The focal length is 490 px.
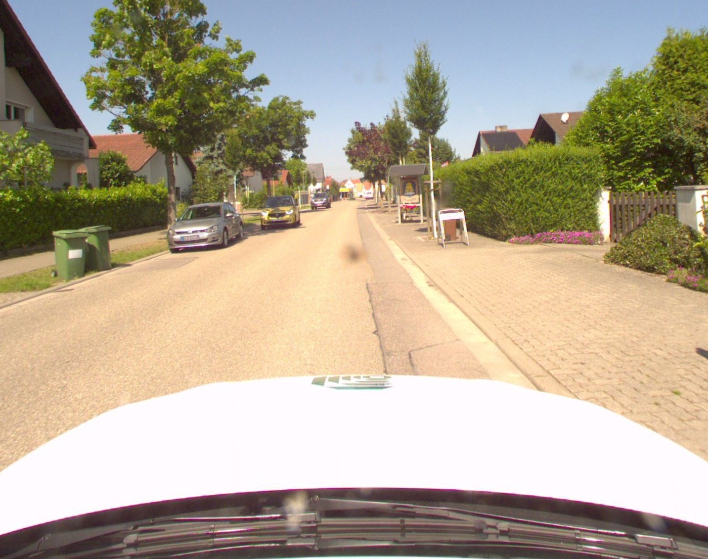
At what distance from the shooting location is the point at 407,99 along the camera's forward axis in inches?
570

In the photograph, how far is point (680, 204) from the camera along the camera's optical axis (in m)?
9.45

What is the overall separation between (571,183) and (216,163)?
37315mm

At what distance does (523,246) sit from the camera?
11.9 m

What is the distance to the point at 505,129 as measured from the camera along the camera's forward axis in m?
64.9

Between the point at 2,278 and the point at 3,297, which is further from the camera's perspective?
the point at 2,278

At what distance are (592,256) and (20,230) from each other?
650 inches

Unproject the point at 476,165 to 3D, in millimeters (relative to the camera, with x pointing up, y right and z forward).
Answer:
(3362, 3678, 14357)

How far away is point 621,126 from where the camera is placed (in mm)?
13833

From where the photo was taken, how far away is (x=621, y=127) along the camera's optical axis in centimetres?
1381

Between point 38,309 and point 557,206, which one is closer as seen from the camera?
point 38,309

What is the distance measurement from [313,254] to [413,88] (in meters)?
6.28

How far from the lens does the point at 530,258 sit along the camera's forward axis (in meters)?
10.0

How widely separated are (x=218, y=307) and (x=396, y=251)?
6.58 metres

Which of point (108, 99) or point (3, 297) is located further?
point (108, 99)

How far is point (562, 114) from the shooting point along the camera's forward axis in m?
48.1

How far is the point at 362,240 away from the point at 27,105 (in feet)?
56.8

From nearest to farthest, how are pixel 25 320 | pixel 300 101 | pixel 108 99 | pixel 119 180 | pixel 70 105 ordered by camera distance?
pixel 25 320 → pixel 108 99 → pixel 70 105 → pixel 119 180 → pixel 300 101

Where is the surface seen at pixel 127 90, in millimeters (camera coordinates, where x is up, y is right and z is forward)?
(6535, -7985, 16285)

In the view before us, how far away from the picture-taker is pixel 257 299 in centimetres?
738

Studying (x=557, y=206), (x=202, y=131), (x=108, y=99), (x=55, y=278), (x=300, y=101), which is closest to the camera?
(x=55, y=278)

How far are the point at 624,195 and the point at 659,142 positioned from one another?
7.11 feet

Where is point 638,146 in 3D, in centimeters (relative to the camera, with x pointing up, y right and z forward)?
(376, 821, 1382)
